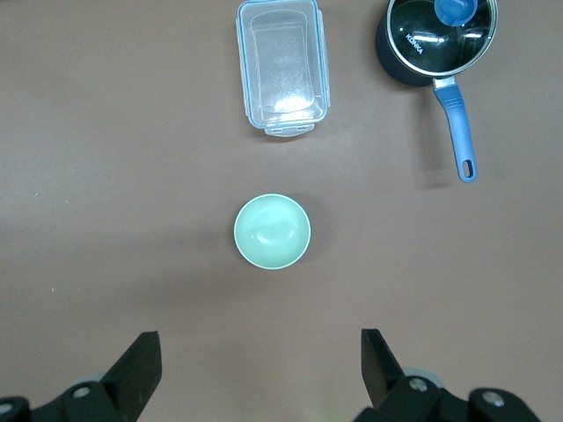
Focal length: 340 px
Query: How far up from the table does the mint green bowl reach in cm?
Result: 1.9 centimeters
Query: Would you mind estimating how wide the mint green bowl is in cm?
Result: 13.9 centimeters
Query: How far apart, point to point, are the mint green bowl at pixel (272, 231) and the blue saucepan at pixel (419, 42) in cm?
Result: 40.2 centimeters
